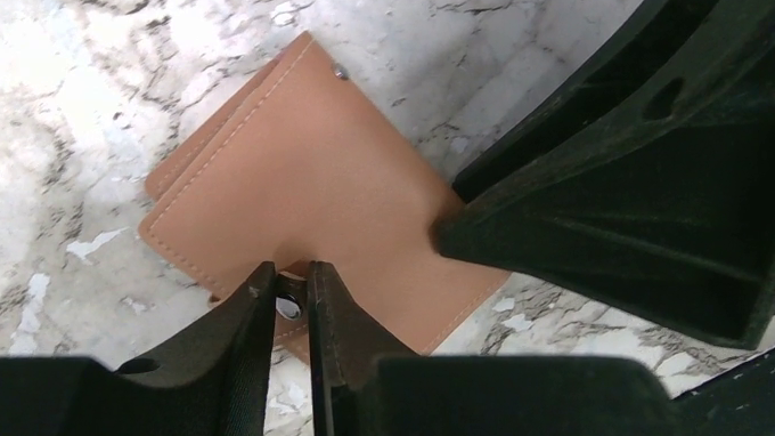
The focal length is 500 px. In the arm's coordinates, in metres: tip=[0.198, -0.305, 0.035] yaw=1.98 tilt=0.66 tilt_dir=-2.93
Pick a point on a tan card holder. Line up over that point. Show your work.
Tan card holder: pixel (296, 184)
Going straight down, the gripper lands at: (284, 247)
Offset right in the picture ≈ 0.002 m
Offset up in the picture ≈ 0.025 m
Picture right, in the arm's axes = (cos(yaw), sin(yaw)) = (cos(1.98), sin(1.98)) = (-0.398, 0.917)
Picture up, in the arm's axes = (-sin(yaw), cos(yaw)) = (-0.917, -0.398)
Move = offset right · picture right + offset up · picture up = 0.002 · (-0.398, 0.917) + 0.025 · (-0.917, -0.398) = (-0.024, -0.008) m
Target = tip + move = (0.198, -0.305) + (-0.024, -0.008) = (0.174, -0.313) m
Length of the move = √((-0.024)² + (-0.008)²) = 0.025 m
Lined up before moving (within 0.02 m)? 0.025 ≥ 0.02, so no
